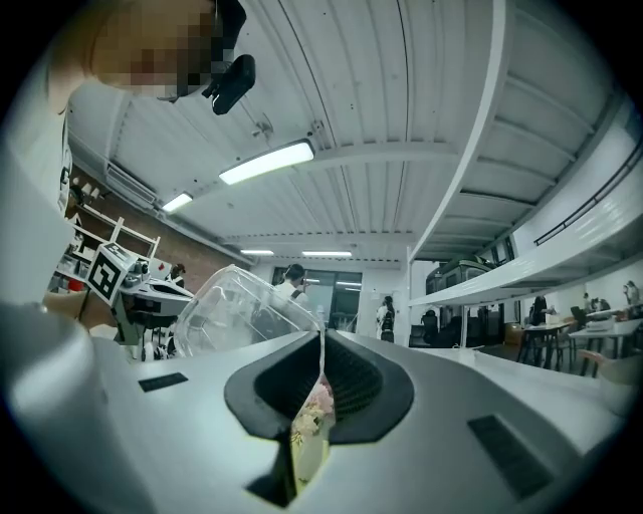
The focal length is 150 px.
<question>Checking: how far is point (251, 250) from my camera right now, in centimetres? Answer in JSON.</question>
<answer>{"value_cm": 425.7}</answer>
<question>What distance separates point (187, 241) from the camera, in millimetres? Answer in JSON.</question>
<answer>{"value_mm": 3592}</answer>
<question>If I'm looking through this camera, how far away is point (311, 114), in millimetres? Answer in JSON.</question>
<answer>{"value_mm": 1115}</answer>
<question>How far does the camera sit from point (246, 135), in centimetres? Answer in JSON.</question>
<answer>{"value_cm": 133.3}</answer>
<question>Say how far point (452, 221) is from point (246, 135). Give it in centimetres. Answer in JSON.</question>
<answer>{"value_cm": 208.0}</answer>
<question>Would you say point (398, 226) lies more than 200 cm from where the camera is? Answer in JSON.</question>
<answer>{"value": true}</answer>
